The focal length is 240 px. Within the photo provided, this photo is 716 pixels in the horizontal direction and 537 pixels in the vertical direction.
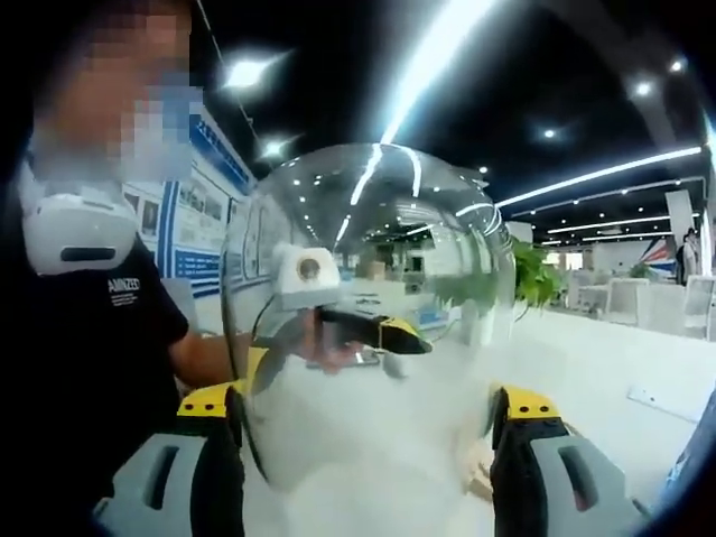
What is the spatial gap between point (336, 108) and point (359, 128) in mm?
464

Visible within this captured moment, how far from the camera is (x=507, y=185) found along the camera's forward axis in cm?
350.6

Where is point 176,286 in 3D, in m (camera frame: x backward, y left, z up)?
(-1.201, 1.176, -0.105)

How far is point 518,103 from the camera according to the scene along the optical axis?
1681 millimetres

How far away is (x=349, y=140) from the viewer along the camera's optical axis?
3.005m

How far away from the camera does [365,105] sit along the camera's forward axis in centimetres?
227.4

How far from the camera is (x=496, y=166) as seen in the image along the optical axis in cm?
303.8

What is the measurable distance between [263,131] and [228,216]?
129.5 cm

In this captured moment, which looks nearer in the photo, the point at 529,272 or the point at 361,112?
the point at 529,272

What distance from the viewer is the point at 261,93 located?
6.573 ft

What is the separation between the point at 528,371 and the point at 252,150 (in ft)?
12.583

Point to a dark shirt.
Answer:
[100, 369]

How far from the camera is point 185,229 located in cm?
168.3

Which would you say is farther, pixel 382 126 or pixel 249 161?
pixel 249 161

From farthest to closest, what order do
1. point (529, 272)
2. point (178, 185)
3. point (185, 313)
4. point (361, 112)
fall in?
point (361, 112) > point (178, 185) > point (185, 313) > point (529, 272)

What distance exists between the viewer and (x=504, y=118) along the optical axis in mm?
2001

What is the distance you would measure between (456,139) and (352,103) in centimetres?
147.5

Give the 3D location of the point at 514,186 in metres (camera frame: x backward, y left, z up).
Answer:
(-3.450, -2.834, 1.522)
